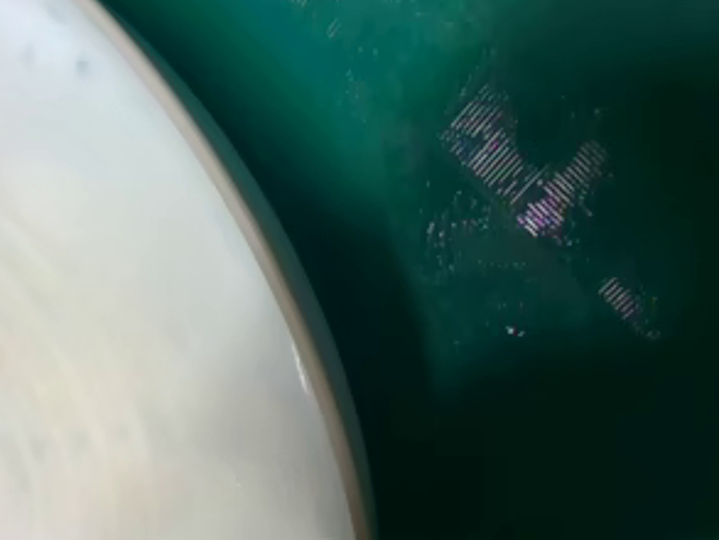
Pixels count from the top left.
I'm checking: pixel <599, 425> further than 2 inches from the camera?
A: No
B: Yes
B: Yes
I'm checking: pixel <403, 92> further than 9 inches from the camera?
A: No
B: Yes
A: No
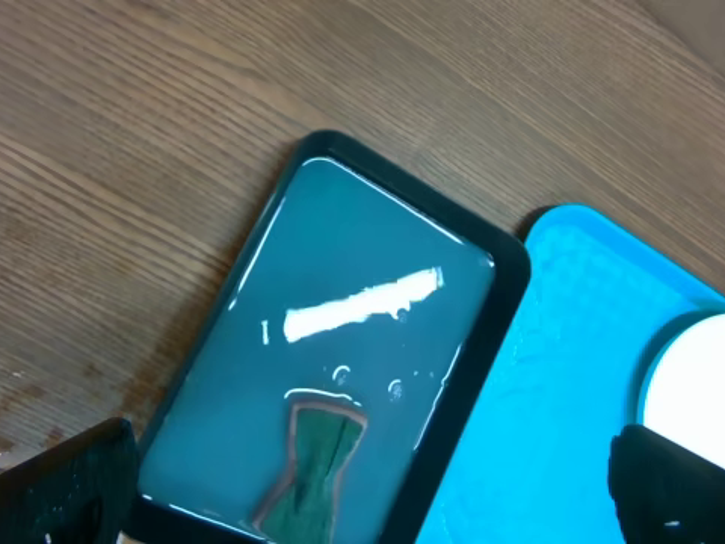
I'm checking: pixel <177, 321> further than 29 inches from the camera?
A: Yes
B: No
B: No
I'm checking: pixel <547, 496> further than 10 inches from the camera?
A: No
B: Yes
B: Yes
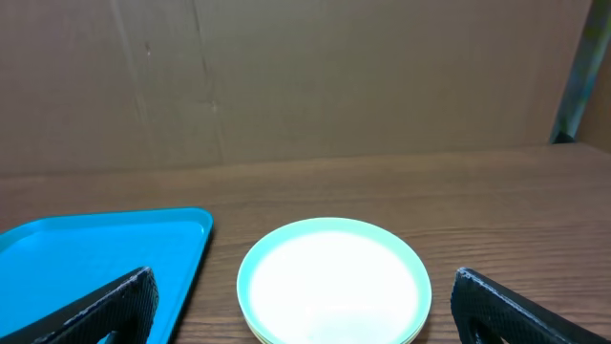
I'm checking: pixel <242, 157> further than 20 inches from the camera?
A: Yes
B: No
A: Yes
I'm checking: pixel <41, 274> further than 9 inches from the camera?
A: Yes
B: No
A: Yes
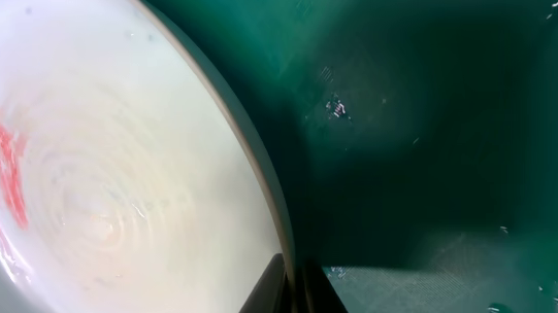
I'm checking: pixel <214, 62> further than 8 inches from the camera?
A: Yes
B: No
B: No
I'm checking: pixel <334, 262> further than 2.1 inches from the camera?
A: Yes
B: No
A: Yes
